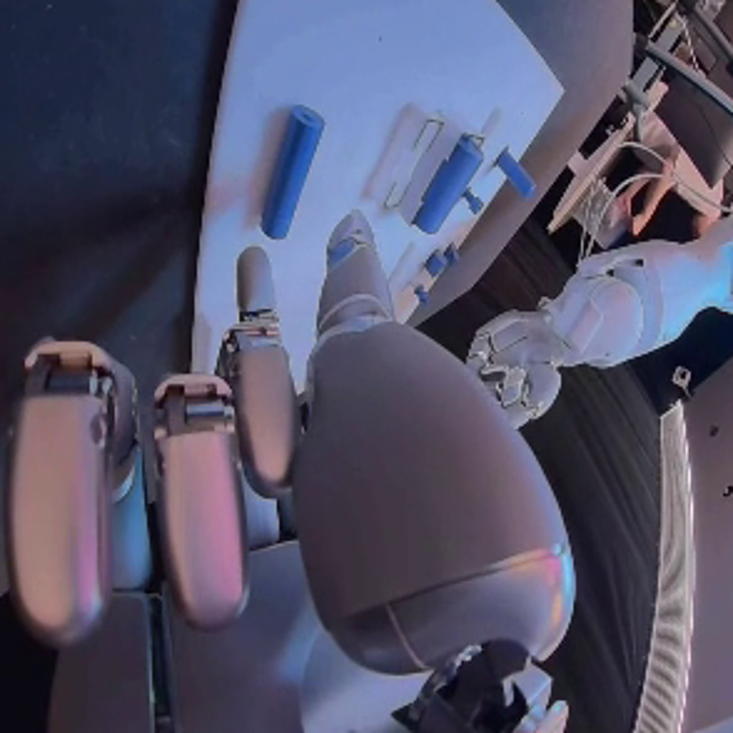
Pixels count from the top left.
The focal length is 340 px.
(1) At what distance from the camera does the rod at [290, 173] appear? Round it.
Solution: About 0.12m
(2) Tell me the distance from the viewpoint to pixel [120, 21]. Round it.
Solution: About 0.05m
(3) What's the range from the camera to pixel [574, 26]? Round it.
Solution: About 0.21m
